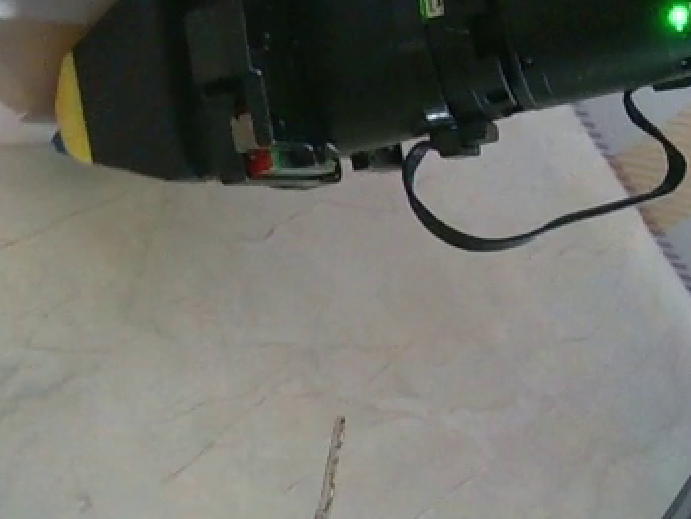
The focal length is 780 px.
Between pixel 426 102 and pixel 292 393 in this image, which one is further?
pixel 292 393

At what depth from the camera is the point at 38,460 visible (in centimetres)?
23.2

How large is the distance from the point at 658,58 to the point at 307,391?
19.3 centimetres

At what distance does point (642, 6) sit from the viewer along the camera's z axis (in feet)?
0.588

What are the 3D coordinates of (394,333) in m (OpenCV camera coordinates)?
(0.024, 0.037, 0.384)

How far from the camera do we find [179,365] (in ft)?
0.941

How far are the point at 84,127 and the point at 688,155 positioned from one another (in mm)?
643

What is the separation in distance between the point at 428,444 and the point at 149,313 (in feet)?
0.484

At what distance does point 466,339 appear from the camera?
0.423 m

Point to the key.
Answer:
(327,492)

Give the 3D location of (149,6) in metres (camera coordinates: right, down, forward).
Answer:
(-0.055, -0.071, 0.221)

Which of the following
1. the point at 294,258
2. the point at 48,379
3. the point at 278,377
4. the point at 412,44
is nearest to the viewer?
the point at 412,44

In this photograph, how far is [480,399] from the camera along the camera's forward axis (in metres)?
0.405

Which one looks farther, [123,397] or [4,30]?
[123,397]

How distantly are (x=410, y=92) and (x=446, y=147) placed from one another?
0.021 m

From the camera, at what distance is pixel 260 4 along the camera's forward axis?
0.659 ft

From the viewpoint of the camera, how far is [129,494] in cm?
24.7

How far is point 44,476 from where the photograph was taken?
23.0 cm
